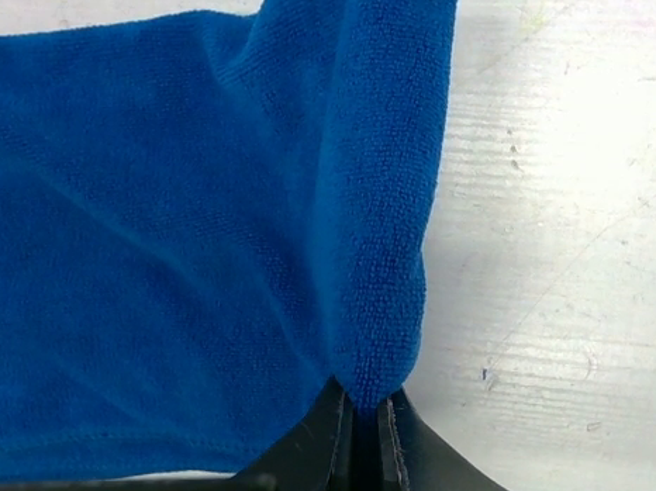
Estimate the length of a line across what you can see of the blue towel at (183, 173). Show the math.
Real size ~ 15.1 cm
Edges: (183, 14), (183, 467)
Size in pixels = 467 - 14 = 453 px
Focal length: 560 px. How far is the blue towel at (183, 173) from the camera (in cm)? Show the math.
Distance = focal length * real size / size in pixels = 560 * 15.1 / 453 = 18.7 cm
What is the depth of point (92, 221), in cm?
18.6
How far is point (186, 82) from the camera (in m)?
0.173
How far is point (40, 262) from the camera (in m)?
0.191
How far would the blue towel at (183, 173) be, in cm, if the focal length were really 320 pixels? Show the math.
Distance = focal length * real size / size in pixels = 320 * 15.1 / 453 = 10.7 cm
